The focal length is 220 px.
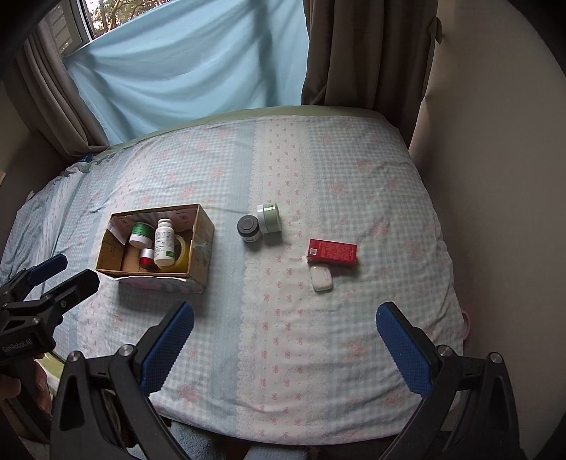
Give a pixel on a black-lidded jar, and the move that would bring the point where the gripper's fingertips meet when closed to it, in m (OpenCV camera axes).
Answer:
[249,228], offset (-0.078, -0.068, 0.350)

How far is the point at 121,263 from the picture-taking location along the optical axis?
1.679 feet

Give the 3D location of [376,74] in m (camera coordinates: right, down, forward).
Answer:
(0.355, -0.642, 0.586)

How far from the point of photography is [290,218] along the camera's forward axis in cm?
52.7

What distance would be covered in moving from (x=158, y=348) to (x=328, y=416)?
415 mm

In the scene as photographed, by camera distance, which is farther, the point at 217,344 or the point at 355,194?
the point at 355,194

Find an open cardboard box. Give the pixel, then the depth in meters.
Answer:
(201, 230), 0.458 meters

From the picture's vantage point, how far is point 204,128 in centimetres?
72.0

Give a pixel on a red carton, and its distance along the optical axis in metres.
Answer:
(331,251), 0.443 metres

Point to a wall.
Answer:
(495, 176)

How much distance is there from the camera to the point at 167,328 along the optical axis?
0.084 m

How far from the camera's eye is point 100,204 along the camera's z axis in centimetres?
63.7

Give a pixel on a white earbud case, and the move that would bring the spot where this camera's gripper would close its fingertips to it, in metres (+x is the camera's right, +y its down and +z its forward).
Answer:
[321, 278], offset (0.077, 0.038, 0.318)

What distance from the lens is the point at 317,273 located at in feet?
1.485

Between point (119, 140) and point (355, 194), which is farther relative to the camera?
point (119, 140)

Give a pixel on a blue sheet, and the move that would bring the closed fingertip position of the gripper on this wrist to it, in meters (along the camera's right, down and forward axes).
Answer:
(194, 71), offset (-0.421, -0.842, 0.589)

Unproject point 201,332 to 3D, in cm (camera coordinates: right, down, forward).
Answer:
(-18.3, 20.0, 42.8)

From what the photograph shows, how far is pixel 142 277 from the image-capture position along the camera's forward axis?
39.9 centimetres

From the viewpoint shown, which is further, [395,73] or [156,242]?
[395,73]

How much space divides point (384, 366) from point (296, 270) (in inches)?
11.26

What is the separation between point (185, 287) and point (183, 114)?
0.997 m

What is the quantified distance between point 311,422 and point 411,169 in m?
0.733

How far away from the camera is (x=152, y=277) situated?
0.390 metres
